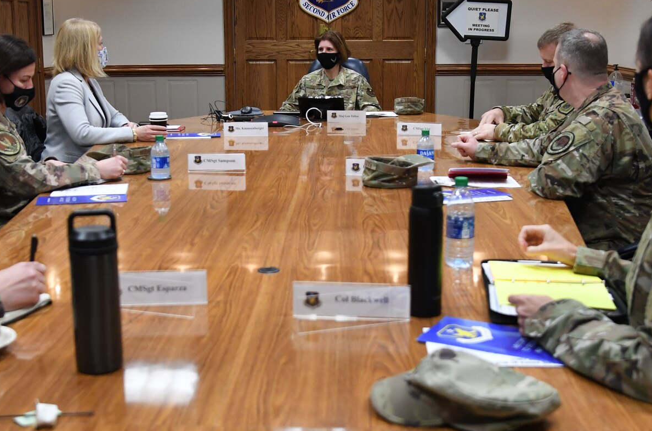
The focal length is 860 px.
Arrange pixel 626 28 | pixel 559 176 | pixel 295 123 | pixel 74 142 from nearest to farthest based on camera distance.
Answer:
pixel 559 176
pixel 74 142
pixel 295 123
pixel 626 28

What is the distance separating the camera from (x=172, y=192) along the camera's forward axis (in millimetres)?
3003

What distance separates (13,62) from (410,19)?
19.3 ft

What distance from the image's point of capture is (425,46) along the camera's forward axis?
839 centimetres

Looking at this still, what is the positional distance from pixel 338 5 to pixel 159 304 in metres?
6.85

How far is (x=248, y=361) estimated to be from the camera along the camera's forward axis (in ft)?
4.96

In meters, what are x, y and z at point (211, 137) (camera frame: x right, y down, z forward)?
(-0.60, -0.41, 4.54)

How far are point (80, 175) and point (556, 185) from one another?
1.66 m

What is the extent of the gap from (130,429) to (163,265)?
87 cm

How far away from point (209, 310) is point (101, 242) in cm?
47

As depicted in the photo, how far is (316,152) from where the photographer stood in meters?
3.92

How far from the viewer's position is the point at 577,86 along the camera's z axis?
3134 millimetres

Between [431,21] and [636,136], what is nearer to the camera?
[636,136]

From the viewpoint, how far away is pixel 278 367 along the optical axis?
1492 millimetres

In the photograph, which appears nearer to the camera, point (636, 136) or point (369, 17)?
point (636, 136)

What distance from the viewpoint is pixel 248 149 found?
405 centimetres

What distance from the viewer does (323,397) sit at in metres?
1.38

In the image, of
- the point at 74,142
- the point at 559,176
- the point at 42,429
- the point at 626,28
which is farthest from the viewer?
the point at 626,28

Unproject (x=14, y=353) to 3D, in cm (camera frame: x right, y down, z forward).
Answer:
(-56, 25, 153)

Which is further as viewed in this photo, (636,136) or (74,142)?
(74,142)

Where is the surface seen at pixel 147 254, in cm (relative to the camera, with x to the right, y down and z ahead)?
(-46, 10, 220)

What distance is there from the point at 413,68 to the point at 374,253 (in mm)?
6447

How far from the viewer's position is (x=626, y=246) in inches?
113
